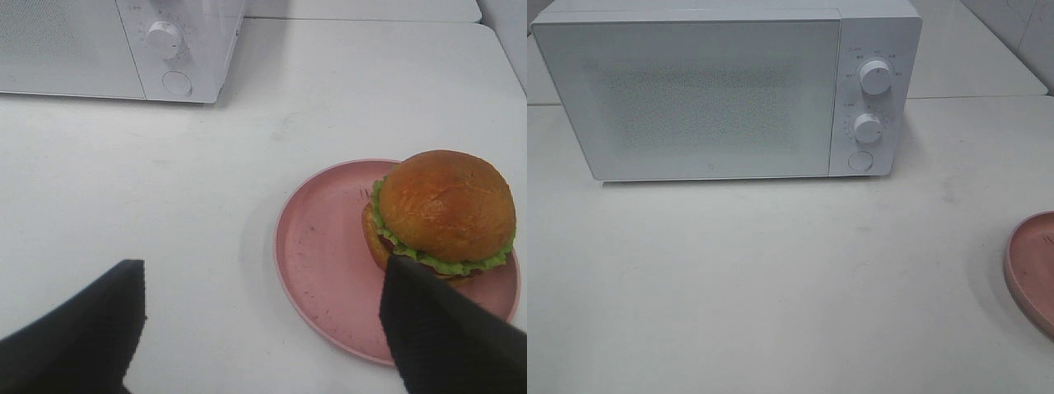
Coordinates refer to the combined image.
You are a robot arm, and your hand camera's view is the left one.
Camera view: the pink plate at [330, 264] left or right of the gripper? right
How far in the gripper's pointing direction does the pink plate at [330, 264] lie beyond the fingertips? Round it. 0.23 m
